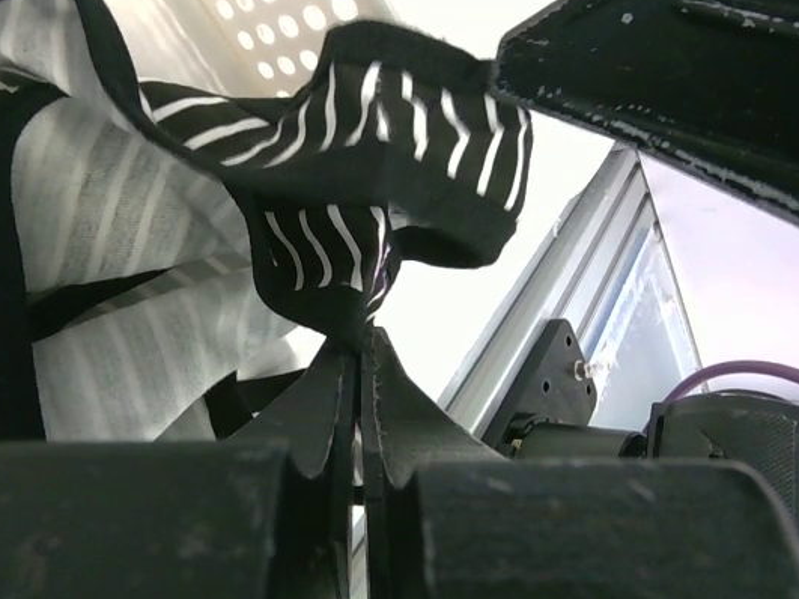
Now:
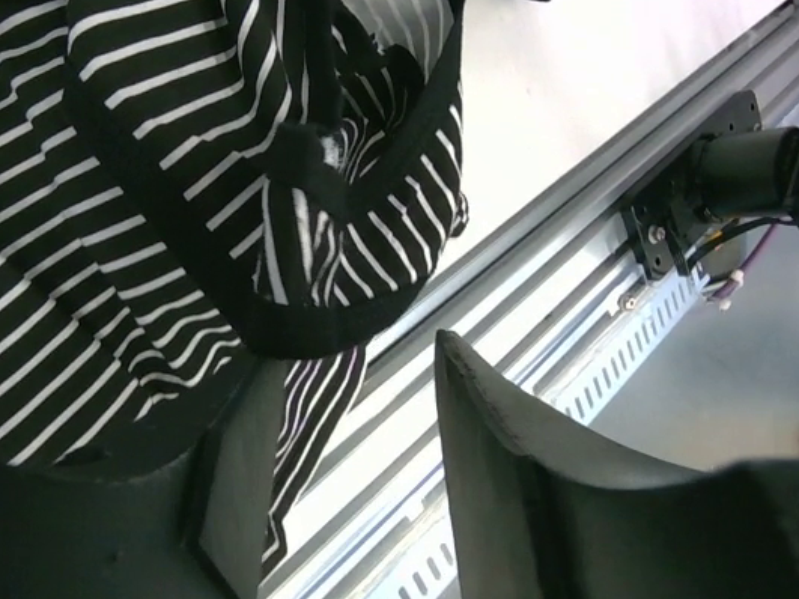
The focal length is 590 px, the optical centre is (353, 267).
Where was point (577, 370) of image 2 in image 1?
out of view
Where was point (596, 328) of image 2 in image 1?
out of view
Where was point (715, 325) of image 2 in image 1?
out of view
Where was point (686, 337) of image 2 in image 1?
out of view
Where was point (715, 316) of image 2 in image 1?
out of view
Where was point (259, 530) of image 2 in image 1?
on the gripper
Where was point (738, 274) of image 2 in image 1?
hidden
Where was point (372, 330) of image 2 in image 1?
moved
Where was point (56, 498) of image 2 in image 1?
on the gripper
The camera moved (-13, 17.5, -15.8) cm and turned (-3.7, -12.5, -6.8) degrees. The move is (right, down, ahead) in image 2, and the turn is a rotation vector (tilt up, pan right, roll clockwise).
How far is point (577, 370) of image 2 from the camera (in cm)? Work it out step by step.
Same point in image 1: out of view, so can't triangulate
Depth ≈ 38.6 cm
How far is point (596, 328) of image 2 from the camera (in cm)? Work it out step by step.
Same point in image 1: out of view, so can't triangulate
Depth ≈ 39.8 cm
